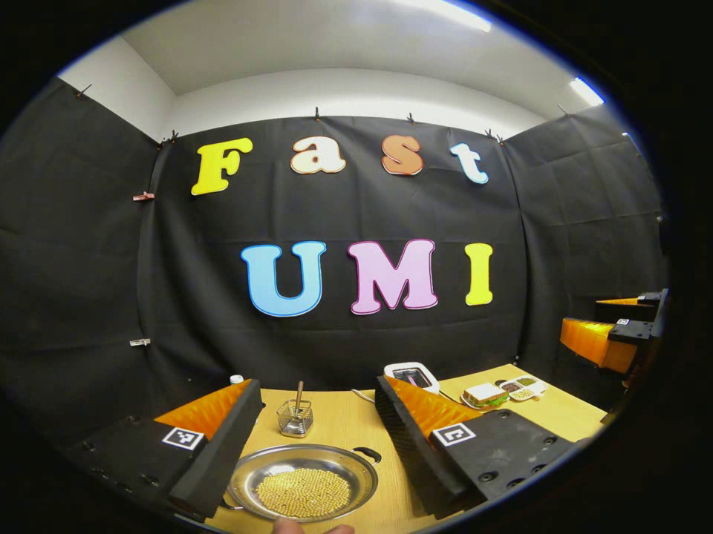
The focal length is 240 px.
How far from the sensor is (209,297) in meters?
0.811

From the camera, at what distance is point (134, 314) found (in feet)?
2.075

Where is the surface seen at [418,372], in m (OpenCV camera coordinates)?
(0.193, 0.347, 0.630)

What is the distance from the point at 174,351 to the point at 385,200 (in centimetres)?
114.5

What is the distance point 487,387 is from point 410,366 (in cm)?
29.2

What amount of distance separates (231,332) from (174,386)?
1.380ft

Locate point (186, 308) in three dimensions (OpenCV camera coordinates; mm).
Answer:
(-680, 194, 786)

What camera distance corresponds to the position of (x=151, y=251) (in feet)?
2.452

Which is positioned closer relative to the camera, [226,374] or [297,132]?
[226,374]

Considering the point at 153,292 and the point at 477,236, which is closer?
the point at 153,292

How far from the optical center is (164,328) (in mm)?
740

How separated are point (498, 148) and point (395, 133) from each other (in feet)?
2.176

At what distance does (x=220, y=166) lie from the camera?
0.839 meters

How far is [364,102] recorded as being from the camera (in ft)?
3.215

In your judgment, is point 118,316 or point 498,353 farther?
point 498,353

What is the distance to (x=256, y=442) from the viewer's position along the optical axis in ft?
1.398

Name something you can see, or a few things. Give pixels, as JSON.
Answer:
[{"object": "steel pot", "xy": [304, 480]}, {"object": "black handle", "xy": [369, 453]}, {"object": "small wire basket", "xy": [295, 417]}]

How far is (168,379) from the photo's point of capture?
2.198 ft
